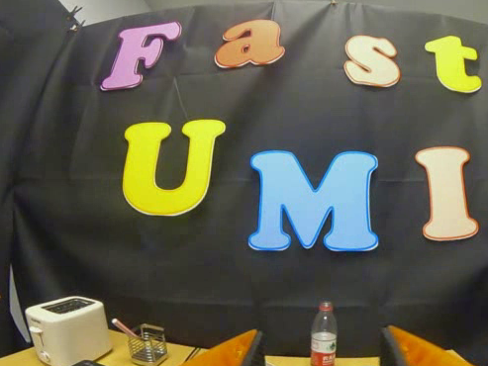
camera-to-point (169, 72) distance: 1024 mm
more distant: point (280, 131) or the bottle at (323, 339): point (280, 131)
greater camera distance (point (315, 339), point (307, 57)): point (307, 57)
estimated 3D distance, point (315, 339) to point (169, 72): 1017 mm
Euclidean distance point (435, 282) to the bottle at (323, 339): 358 mm
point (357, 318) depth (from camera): 724 mm
